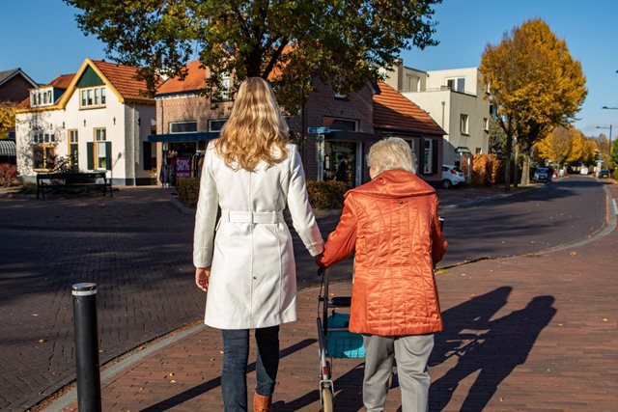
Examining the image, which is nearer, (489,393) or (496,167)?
(489,393)

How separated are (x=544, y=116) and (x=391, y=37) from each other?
2041cm

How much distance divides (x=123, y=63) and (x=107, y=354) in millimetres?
13127

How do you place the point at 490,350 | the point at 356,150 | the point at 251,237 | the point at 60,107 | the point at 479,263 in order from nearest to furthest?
the point at 251,237 → the point at 490,350 → the point at 479,263 → the point at 356,150 → the point at 60,107

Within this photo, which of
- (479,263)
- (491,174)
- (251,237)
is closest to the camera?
(251,237)

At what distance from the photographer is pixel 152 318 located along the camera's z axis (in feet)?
19.5

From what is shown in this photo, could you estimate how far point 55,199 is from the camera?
20859mm

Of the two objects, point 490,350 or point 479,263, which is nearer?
point 490,350

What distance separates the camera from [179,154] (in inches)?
1098

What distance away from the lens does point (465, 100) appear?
1610 inches

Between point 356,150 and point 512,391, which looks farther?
point 356,150

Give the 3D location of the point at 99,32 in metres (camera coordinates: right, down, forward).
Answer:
(-5.50, -4.58, 15.21)

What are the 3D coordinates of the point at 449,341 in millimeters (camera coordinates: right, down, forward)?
(1233, 1187, 5070)

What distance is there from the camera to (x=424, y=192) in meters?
2.80

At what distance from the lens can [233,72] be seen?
16.6 m

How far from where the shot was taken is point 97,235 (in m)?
12.6

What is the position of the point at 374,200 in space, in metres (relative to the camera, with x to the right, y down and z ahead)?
(0.32, -0.03, 2.81)

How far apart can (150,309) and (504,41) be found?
28.3m

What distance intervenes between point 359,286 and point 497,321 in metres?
3.43

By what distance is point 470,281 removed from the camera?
7898mm

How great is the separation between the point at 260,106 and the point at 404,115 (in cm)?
3126

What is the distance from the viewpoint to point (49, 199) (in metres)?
20.9

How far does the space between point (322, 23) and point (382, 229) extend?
37.6ft
